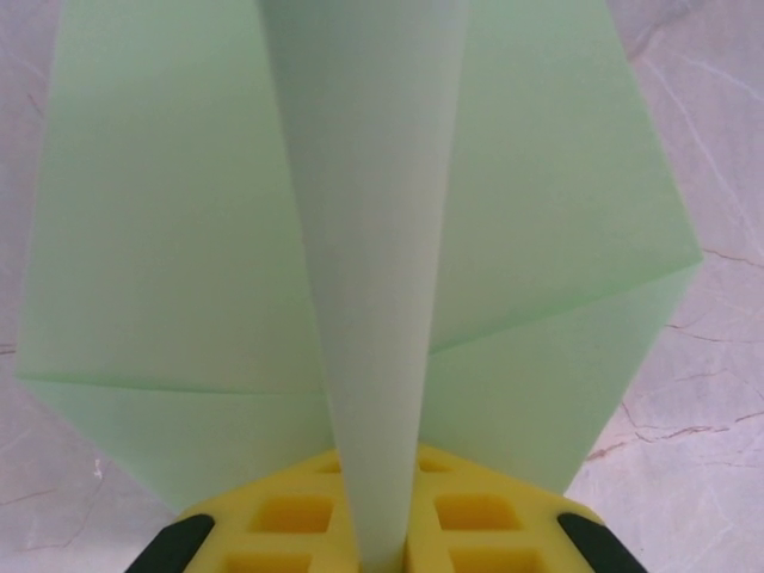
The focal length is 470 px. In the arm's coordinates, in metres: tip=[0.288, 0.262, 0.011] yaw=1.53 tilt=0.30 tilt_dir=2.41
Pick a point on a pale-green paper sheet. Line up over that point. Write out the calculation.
Pale-green paper sheet: pixel (171, 333)
Spot straight below the gripper: (383, 463)
Offset right in the picture ≈ -0.036 m
Offset up in the picture ≈ 0.031 m
Picture right, in the arm's axes = (cos(yaw), sin(yaw)) = (cos(1.53), sin(1.53)) = (0.041, 0.999)
Picture up, in the arm's axes = (-sin(yaw), cos(yaw)) = (-0.999, 0.041)
Move = offset right · picture right + offset up · picture up = -0.036 · (0.041, 0.999) + 0.031 · (-0.999, 0.041) = (-0.032, -0.035) m
Target = tip + move = (0.288, 0.262) + (-0.032, -0.035) = (0.256, 0.227) m
Distance to move = √((-0.032)² + (-0.035)²) = 0.047 m
Lined up to begin with (within 0.02 m)? 0.047 ≥ 0.02, so no
